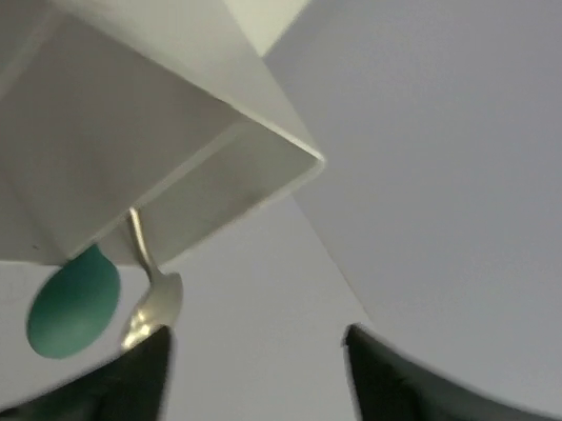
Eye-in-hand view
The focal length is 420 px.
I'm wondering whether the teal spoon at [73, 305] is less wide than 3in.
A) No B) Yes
B) Yes
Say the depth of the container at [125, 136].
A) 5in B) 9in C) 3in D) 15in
A) 5in
